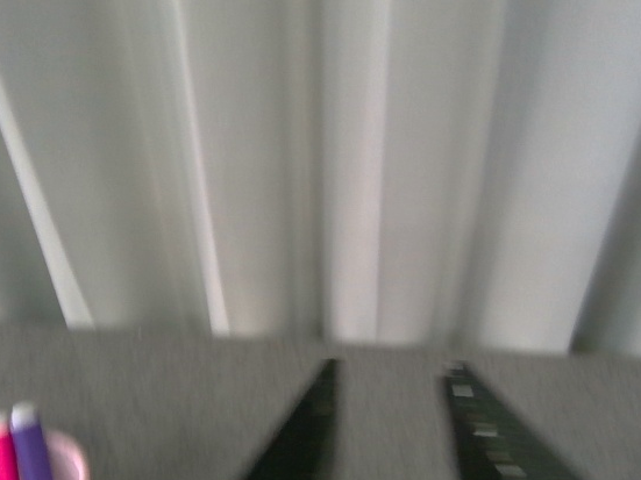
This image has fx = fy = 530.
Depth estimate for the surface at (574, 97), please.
15.9 inches

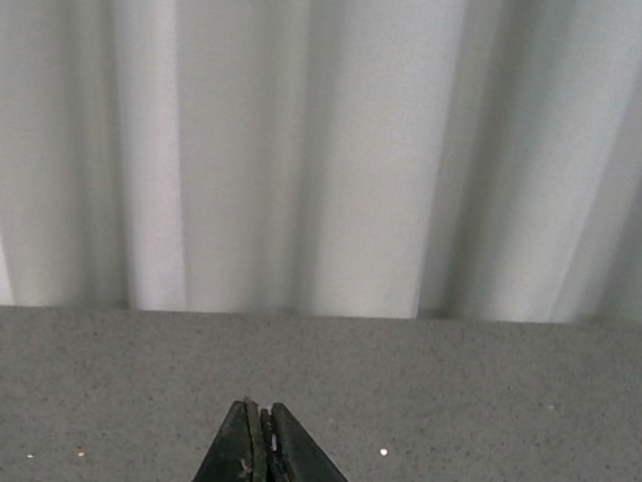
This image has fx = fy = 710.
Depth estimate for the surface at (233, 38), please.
20.4 inches

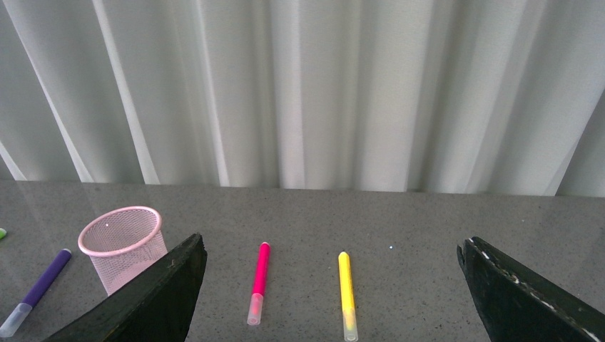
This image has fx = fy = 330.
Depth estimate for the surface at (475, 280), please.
3.6 inches

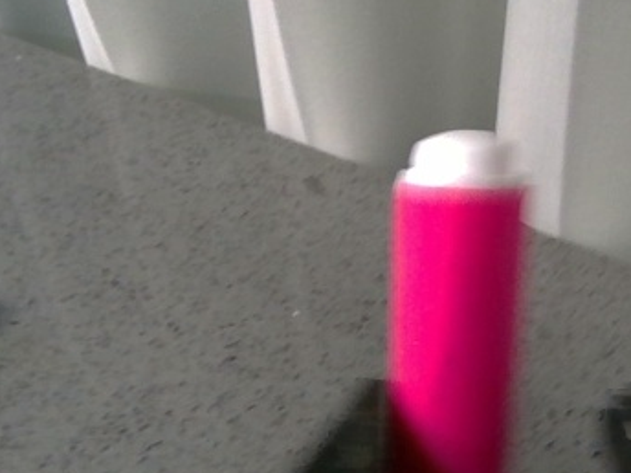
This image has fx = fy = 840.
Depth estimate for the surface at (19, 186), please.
18.0 inches

